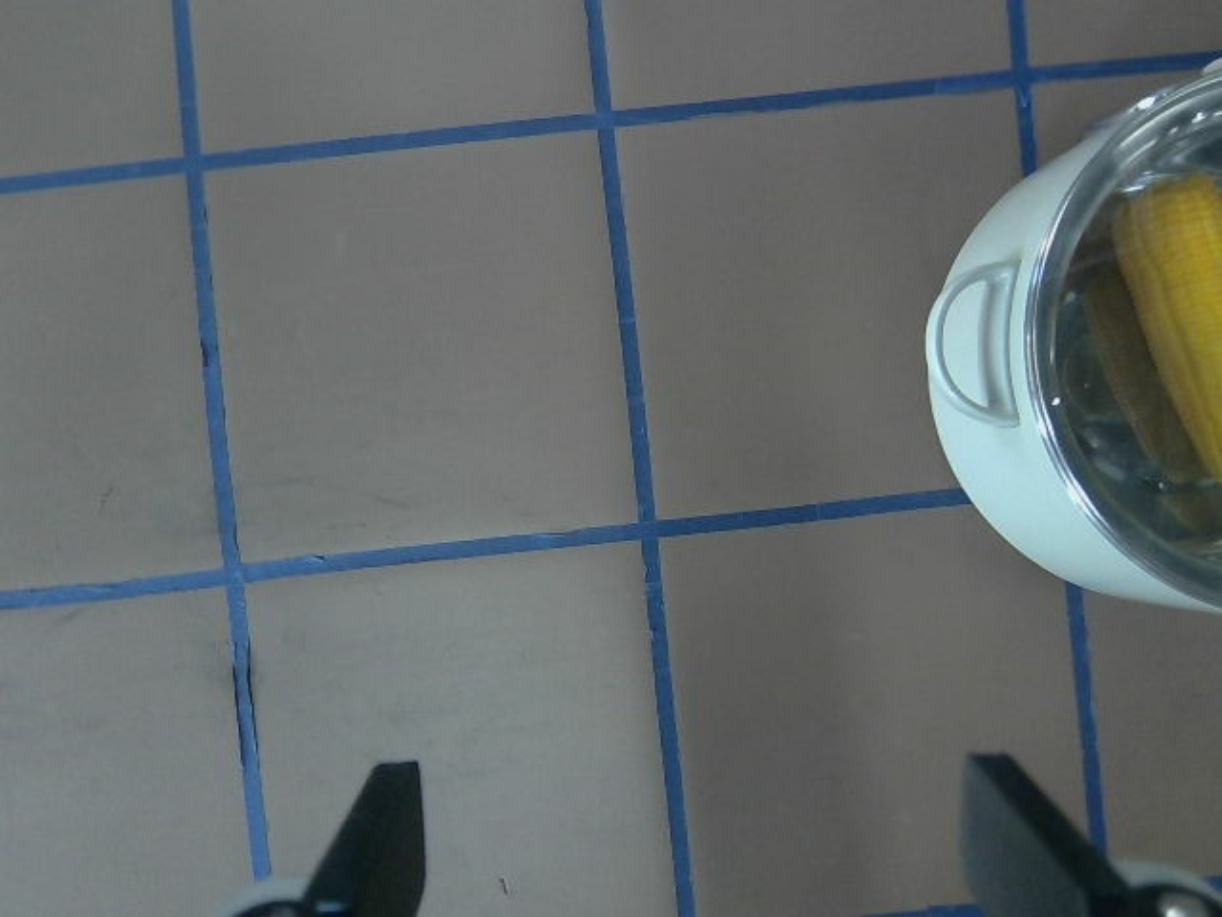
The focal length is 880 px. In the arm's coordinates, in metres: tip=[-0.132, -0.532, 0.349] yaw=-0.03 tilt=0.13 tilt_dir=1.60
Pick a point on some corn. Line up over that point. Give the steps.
Corn: pixel (1165, 230)
Where the gripper would land: (643, 575)
Offset right in the image: about 0.247 m
Offset up in the image: about 0.171 m
Image right, in the arm's axes = (cos(yaw), sin(yaw)) = (cos(-0.03), sin(-0.03)) = (1.000, -0.030)
Image up, in the arm's axes = (-sin(yaw), cos(yaw)) = (0.030, 1.000)
Move = offset right * image right + offset up * image up = 0.247 * (1.000, -0.030) + 0.171 * (0.030, 1.000) = (0.252, 0.164) m
Target = tip + move = (-0.132, -0.532) + (0.252, 0.164) = (0.120, -0.368) m
Distance to move = sqrt(0.252^2 + 0.164^2) = 0.301 m
Lined up before moving (within 0.02 m)? 0.301 >= 0.02, so no
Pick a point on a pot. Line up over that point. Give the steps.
Pot: pixel (1075, 467)
Where the gripper would land: (643, 575)
Offset right in the image: about 0.179 m
Offset up in the image: about 0.058 m
Image right, in the arm's axes = (cos(yaw), sin(yaw)) = (cos(-0.03), sin(-0.03)) = (1.000, -0.030)
Image up, in the arm's axes = (-sin(yaw), cos(yaw)) = (0.030, 1.000)
Move = offset right * image right + offset up * image up = 0.179 * (1.000, -0.030) + 0.058 * (0.030, 1.000) = (0.181, 0.053) m
Target = tip + move = (-0.132, -0.532) + (0.181, 0.053) = (0.049, -0.479) m
Distance to move = sqrt(0.181^2 + 0.053^2) = 0.189 m
Lined up before moving (within 0.02 m)? 0.189 >= 0.02, so no
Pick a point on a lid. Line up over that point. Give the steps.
Lid: pixel (1121, 333)
Where the gripper would land: (643, 575)
Offset right in the image: about 0.243 m
Offset up in the image: about 0.127 m
Image right, in the arm's axes = (cos(yaw), sin(yaw)) = (cos(-0.03), sin(-0.03)) = (1.000, -0.030)
Image up, in the arm's axes = (-sin(yaw), cos(yaw)) = (0.030, 1.000)
Move = offset right * image right + offset up * image up = 0.243 * (1.000, -0.030) + 0.127 * (0.030, 1.000) = (0.247, 0.120) m
Target = tip + move = (-0.132, -0.532) + (0.247, 0.120) = (0.115, -0.412) m
Distance to move = sqrt(0.247^2 + 0.120^2) = 0.275 m
Lined up before moving (within 0.02 m)? 0.275 >= 0.02, so no
